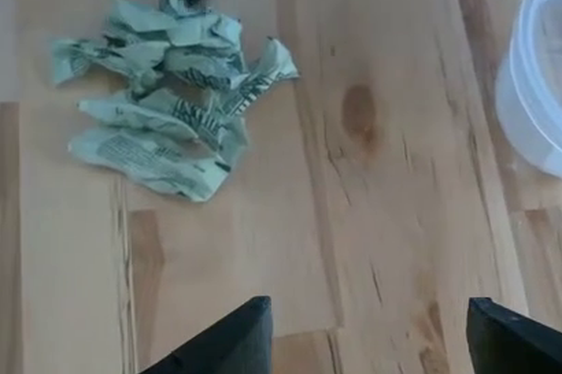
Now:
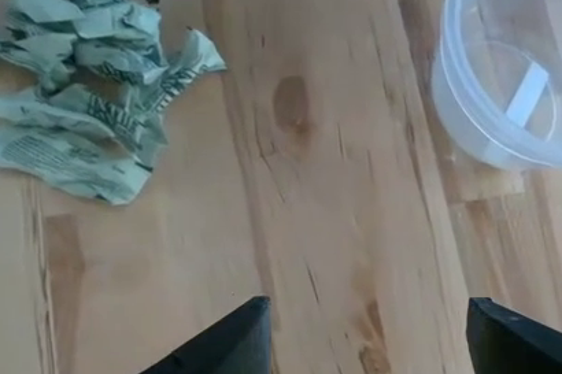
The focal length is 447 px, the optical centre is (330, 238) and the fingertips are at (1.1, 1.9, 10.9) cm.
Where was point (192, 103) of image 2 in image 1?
[267, 108]
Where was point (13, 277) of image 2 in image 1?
[99, 266]
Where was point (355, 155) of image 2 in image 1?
[419, 162]
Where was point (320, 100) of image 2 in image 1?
[385, 108]
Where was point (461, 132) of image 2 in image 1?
[523, 139]
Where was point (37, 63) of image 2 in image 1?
[130, 69]
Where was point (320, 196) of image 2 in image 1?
[384, 200]
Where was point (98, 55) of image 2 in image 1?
[185, 62]
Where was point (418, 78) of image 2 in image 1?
[481, 90]
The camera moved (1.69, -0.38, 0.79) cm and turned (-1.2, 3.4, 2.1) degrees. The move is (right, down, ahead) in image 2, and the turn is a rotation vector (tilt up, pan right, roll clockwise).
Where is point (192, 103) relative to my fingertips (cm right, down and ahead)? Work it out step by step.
In image 1: (267, 108)
Lens distortion: small
With the camera's turn undone = (267, 108) rotated by (1.2, -3.4, -2.1) degrees = (234, 99)
Shift in x = 234 - 192 = 42 px
Pixels from centre = 234 - 330 = -96 px
Depth = (focal length * move right - pixels from centre * move ahead) / shift = (447 * 1.69 - (-96) * 0.79) / 42 = (755.43 - (-75.84)) / 42 = 831.27 / 42 = 19.8 cm
Right of the camera = (x - centre x) * depth / focal length = (192 - 330) * 19.8 / 447 = -6.1 cm
Down from the camera = (y - centre y) * depth / focal length = (103 - 238) * 19.8 / 447 = -6.0 cm
From the fingertips = (right, down, depth) - fingertips = (-6.1, -6.0, 19.8) - (1.1, 1.9, 10.9) = (-7.2, -7.9, 8.9) cm
If I closed now, would that point be between the fingertips? no
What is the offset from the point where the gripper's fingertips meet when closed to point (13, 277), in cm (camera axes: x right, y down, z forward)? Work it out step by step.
In image 1: (99, 266)
Lens distortion: small
With the camera's turn undone = (99, 266) rotated by (1.2, -3.4, -2.1) degrees = (66, 267)
Shift in x = 66 - 13 = 53 px
Pixels from centre = 66 - 330 = -264 px
Depth = (focal length * move right - pixels from centre * move ahead) / shift = (447 * 1.69 - (-264) * 0.79) / 53 = (755.43 - (-208.56)) / 53 = 963.99 / 53 = 18.2 cm
Right of the camera ~ -13.1 cm
Down from the camera ~ 1.6 cm
From the fingertips = (right, down, depth) - fingertips = (-13.1, 1.6, 18.2) - (1.1, 1.9, 10.9) = (-14.2, -0.3, 7.3) cm
If I closed now, would that point be between the fingertips? no
